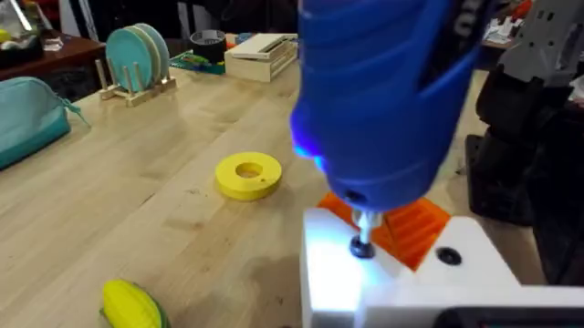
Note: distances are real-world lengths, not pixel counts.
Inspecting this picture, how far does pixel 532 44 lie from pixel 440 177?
19.4 centimetres

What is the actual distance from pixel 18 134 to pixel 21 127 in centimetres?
1.2

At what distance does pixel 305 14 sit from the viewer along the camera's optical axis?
0.096m

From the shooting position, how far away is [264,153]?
51.7 centimetres

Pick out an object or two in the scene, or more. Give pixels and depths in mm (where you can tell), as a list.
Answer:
- white holder [366, 282]
- vegetable [132, 305]: 272 mm
- yellow ring [248, 175]

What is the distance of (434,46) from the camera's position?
8.4cm

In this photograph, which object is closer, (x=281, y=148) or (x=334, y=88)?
(x=334, y=88)

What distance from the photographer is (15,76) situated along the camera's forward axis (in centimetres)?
106.7

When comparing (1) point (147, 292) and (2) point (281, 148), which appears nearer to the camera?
(1) point (147, 292)

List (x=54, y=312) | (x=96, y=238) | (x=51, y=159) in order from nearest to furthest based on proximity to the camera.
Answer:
(x=54, y=312) → (x=96, y=238) → (x=51, y=159)

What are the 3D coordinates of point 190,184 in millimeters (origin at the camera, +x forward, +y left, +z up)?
(450, 134, -23)

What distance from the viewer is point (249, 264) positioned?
0.346 metres

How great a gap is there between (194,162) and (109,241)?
6.47 inches

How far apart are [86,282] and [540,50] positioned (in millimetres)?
521

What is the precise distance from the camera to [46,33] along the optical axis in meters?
1.326

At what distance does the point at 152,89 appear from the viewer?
0.669 metres

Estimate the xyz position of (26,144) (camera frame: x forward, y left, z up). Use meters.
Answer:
(0.483, 0.383, 0.033)

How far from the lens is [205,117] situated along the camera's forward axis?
1.994 ft
